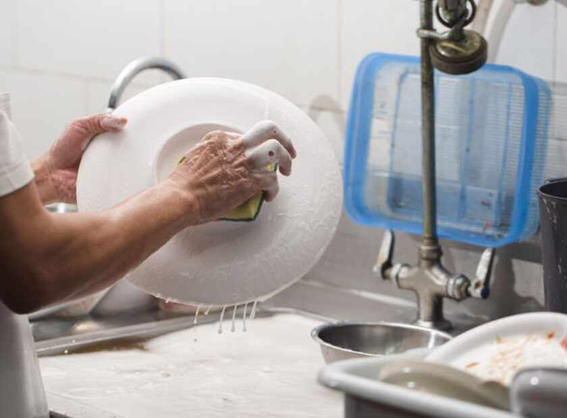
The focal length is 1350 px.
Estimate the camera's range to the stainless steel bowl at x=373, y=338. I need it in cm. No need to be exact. 193 centimetres.
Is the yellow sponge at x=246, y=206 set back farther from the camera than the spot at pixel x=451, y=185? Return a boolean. False
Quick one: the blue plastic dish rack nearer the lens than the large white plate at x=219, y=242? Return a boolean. False
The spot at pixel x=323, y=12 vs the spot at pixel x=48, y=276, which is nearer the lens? The spot at pixel x=48, y=276.
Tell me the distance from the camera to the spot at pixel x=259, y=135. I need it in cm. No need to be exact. 156 centimetres.
